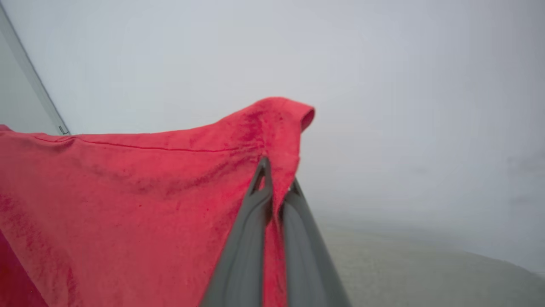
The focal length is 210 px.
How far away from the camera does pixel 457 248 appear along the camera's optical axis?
0.501m

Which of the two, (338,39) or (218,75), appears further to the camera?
(218,75)

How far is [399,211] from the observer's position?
20.01 inches

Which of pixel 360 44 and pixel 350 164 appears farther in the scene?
pixel 350 164

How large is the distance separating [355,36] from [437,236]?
20.34 inches

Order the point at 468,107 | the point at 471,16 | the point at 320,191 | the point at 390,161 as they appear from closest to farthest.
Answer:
the point at 471,16 < the point at 468,107 < the point at 390,161 < the point at 320,191

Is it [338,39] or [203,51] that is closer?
[338,39]

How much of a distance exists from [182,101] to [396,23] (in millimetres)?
507

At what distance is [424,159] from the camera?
1.437 feet

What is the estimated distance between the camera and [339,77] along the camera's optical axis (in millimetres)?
418

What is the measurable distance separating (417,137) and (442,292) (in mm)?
276

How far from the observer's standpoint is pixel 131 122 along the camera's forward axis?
65.2 centimetres

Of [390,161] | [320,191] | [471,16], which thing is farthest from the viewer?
[320,191]

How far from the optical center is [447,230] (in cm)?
49.1

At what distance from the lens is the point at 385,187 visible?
49.2cm

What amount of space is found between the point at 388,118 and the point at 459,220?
0.310 metres

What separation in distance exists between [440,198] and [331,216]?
0.839 feet

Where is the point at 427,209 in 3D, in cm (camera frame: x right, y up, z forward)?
(37.0, -14.1, 48.4)

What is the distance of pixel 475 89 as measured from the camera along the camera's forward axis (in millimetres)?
359

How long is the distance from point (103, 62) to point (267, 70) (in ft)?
1.641

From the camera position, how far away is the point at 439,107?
0.388 m

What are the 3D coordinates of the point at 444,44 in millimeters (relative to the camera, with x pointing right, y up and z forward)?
(299, 183, 346)

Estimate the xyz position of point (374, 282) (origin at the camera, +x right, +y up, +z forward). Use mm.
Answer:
(157, -201, 309)
